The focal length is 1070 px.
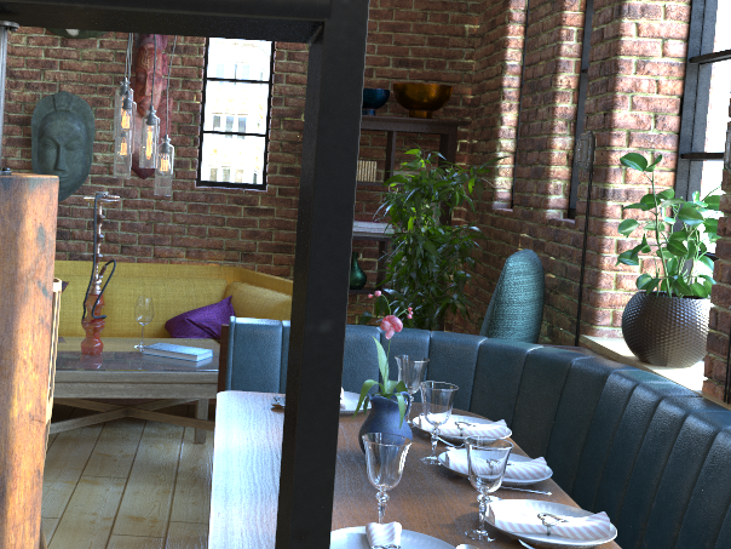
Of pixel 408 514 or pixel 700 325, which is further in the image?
pixel 700 325

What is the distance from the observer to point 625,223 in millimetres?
3742

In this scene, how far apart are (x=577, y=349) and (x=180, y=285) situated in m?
2.68

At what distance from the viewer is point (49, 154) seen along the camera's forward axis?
591 centimetres

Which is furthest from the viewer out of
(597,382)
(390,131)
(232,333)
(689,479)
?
(390,131)

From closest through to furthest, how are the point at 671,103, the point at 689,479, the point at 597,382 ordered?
the point at 689,479 → the point at 597,382 → the point at 671,103

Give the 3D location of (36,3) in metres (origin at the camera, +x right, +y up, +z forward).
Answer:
(-0.08, 0.07, 0.25)

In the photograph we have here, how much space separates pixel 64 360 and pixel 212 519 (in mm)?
2381

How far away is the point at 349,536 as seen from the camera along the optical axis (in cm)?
209

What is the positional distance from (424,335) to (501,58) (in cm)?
231

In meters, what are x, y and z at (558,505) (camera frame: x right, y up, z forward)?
(0.41, -0.50, 2.41)

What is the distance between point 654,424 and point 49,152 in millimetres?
4020

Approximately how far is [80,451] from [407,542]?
306cm

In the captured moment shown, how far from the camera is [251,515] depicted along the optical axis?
7.20 feet

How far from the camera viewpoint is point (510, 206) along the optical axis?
5675 millimetres

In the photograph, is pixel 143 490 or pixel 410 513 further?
pixel 143 490

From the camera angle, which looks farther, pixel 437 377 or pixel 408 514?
pixel 437 377

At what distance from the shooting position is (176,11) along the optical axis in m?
0.26

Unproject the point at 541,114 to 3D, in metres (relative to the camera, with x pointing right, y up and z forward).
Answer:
(0.77, 0.71, 4.85)

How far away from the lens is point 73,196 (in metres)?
6.04

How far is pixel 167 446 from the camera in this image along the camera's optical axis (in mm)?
5055

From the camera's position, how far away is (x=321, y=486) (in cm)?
27

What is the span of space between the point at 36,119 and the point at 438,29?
7.77 feet
